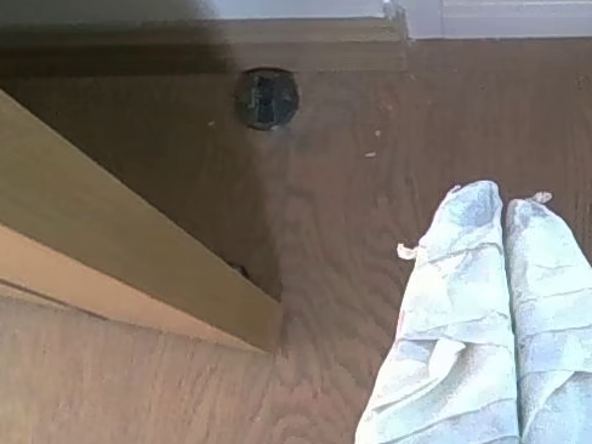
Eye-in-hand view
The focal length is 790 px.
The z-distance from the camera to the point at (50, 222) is 34.4 cm.
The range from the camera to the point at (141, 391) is 72.7 cm.
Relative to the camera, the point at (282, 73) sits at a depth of 78.4 cm.
